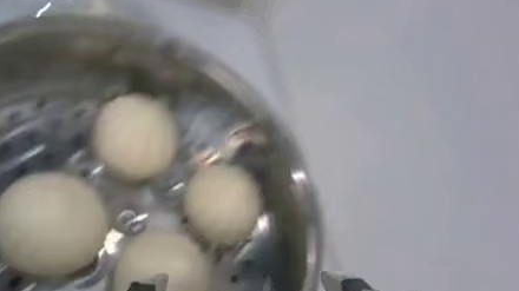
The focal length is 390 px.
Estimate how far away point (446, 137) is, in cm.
49.7
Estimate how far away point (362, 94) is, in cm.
62.1
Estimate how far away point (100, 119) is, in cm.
31.6
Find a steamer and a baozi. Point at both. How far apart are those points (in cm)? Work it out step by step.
Steamer: at (302, 217), depth ≈ 33.0 cm
Baozi: at (50, 222), depth ≈ 25.2 cm
Difference in the image plane ≈ 17.9 cm
Depth difference = 33.0 - 25.2 = 7.8 cm
Distance = √(difference in the image plane² + depth difference²) = √(17.9² + 7.8²) = 19.5 cm
